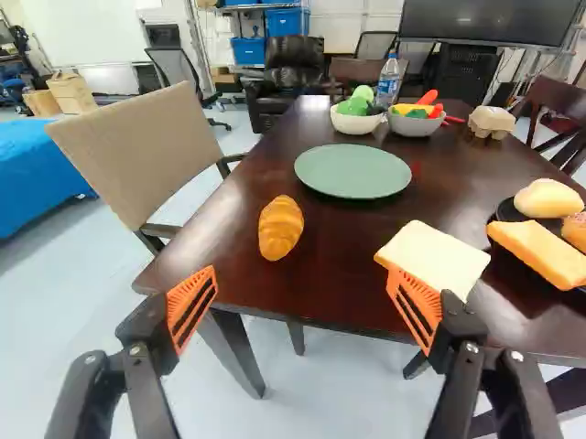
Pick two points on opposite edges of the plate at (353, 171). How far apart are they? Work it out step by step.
Real size ≈ 25.1 cm
Edges: (295, 171), (411, 171)
Apparent size = 411 - 295 = 116 px
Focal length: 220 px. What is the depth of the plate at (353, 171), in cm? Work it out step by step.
Depth = focal length · real size / apparent size = 220 · 25.1 / 116 = 47.6 cm
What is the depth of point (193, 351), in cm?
88.9
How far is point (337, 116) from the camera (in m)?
0.642
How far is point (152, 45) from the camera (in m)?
3.325
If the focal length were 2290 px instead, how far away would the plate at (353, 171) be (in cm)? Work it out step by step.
Depth = focal length · real size / apparent size = 2290 · 25.1 / 116 = 495.5 cm
